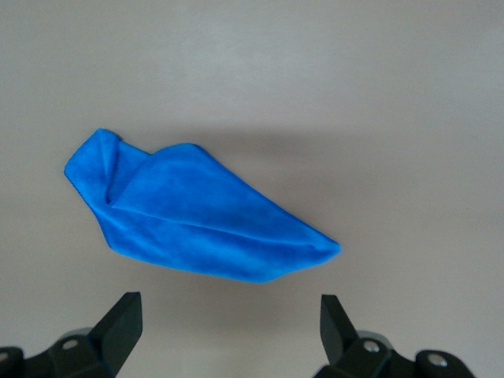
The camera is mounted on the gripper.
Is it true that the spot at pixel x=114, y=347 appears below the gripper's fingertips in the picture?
yes
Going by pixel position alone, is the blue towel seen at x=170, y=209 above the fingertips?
yes
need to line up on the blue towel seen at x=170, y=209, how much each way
9.4 cm to the left / 0.9 cm up
